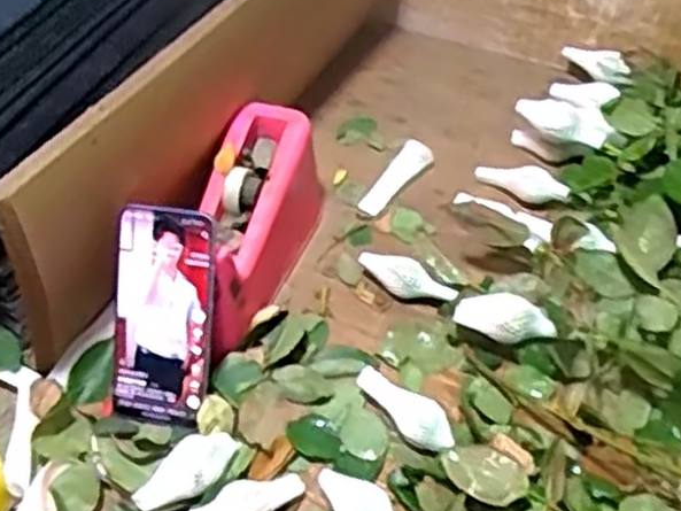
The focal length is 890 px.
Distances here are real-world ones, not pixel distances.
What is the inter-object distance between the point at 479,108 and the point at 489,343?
31.8cm

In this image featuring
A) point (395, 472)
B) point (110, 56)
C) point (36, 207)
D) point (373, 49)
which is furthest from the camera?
point (373, 49)

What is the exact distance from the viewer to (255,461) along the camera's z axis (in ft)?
2.09

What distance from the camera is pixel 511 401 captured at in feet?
2.22

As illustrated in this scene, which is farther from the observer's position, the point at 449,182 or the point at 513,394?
the point at 449,182

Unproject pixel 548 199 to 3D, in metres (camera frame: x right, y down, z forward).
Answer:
(0.181, -0.050, 0.801)

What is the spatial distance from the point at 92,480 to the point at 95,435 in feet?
0.13

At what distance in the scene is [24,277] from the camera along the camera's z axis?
1.973ft

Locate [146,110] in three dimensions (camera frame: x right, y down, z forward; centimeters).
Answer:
(-14.5, -10.8, 64.8)

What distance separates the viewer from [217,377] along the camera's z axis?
686mm

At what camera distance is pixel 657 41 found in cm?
90.0

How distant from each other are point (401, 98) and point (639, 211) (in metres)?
0.33

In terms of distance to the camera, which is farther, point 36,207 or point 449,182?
point 449,182

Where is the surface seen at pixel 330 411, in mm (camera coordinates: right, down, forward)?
(-9, 116, 673)

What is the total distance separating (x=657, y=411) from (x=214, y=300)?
326mm

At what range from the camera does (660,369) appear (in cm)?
63.3

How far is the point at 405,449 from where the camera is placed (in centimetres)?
64.9

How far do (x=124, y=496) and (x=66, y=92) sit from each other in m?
0.30

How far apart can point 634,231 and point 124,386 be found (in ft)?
1.31

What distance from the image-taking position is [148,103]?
2.125 feet

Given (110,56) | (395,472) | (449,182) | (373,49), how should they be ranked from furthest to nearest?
1. (373,49)
2. (449,182)
3. (110,56)
4. (395,472)

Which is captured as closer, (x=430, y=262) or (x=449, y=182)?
(x=430, y=262)

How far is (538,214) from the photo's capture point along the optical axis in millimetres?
803
